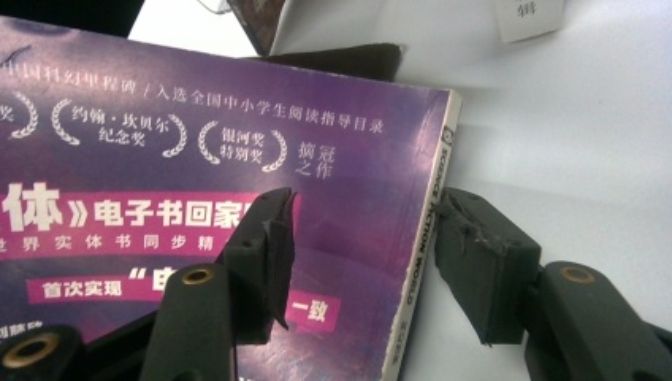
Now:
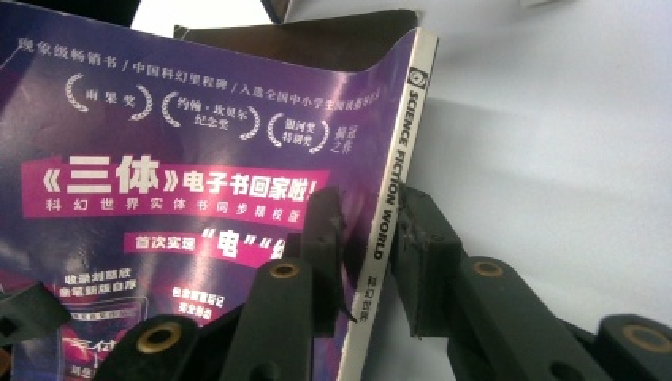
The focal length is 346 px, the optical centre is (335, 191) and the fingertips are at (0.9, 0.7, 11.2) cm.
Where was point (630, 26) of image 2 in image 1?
[608, 63]
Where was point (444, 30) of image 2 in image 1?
[426, 63]
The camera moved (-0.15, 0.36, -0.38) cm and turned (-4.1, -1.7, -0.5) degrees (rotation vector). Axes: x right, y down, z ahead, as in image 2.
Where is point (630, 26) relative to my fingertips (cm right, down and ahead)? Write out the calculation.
Match in image 1: (608, 63)
Lens distortion: small
Corrected for the turn = (608, 63) rotated by (4.1, 1.7, 0.5) degrees = (635, 33)
Disparity in y = 33 - 26 = 7 px, too small to triangulate
Depth by eye: about 9.4 cm
Right of the camera = (x - centre x) * depth / focal length = (630 - 335) * 9.4 / 346 = 8.0 cm
Down from the camera = (y - centre y) * depth / focal length = (26 - 191) * 9.4 / 346 = -4.5 cm
Offset = (right, down, depth) - fingertips = (8.0, -4.5, 9.4) - (0.9, 0.7, 11.2) = (7.1, -5.2, -1.8) cm
Between the fingers? no
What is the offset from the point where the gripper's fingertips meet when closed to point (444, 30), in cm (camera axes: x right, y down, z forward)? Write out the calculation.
Match in image 1: (426, 63)
Lens distortion: small
Corrected for the turn = (426, 63) rotated by (4.1, 1.7, 0.5) degrees = (441, 34)
Disparity in y = 34 - 30 = 4 px, too small to triangulate
Depth by eye: about 12.9 cm
Right of the camera = (x - centre x) * depth / focal length = (444 - 335) * 12.9 / 346 = 4.1 cm
Down from the camera = (y - centre y) * depth / focal length = (30 - 191) * 12.9 / 346 = -6.0 cm
Offset = (right, down, depth) - fingertips = (4.1, -6.0, 12.9) - (0.9, 0.7, 11.2) = (3.2, -6.7, 1.7) cm
Between the fingers? no
